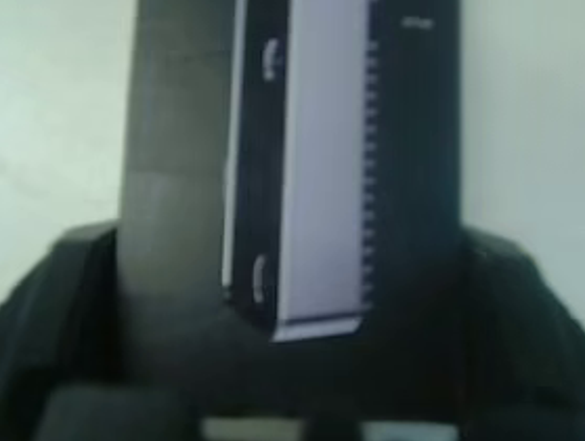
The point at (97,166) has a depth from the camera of 12.1 centimetres.
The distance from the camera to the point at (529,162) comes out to 13.5 centimetres.
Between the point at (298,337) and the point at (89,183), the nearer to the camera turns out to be the point at (298,337).
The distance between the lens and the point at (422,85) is 10.5 centimetres.
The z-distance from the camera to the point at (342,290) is 9.6 centimetres.
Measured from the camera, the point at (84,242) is 9.6 centimetres away.
